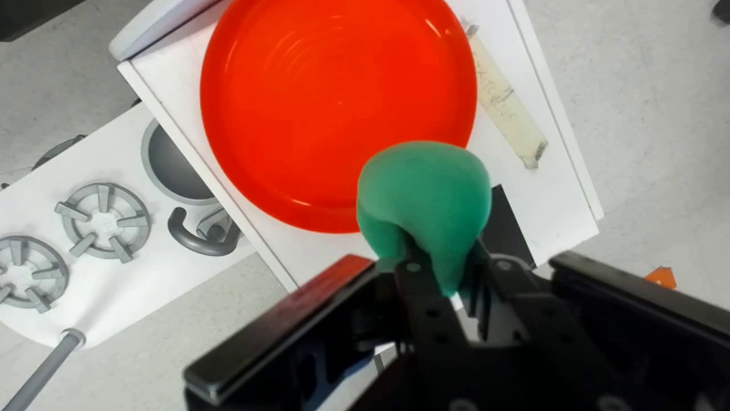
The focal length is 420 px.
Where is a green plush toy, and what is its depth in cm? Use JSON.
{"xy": [424, 189], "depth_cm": 15.1}
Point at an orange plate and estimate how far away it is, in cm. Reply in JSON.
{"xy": [338, 79], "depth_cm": 28.8}
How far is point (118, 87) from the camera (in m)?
1.033
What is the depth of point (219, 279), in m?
1.211
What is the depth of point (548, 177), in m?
0.330
